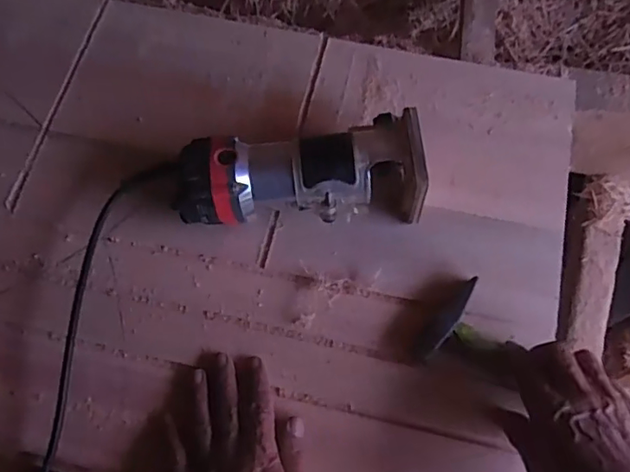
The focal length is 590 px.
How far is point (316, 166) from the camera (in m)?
0.503
